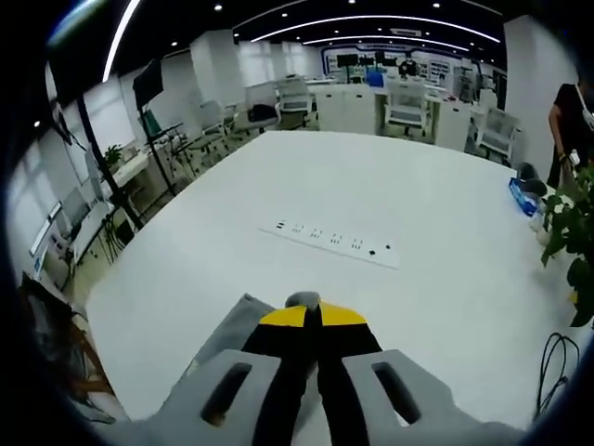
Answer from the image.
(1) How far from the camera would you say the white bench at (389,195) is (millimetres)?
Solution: Approx. 454 mm
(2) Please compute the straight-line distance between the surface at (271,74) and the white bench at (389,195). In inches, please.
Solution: Approx. 220.9 in
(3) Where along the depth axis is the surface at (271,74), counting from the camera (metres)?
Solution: Approx. 4.307 m
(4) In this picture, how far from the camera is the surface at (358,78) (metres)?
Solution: Approx. 4.133 m
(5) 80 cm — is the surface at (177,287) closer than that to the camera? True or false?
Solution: True
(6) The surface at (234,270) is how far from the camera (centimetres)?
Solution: Approx. 35.4 cm
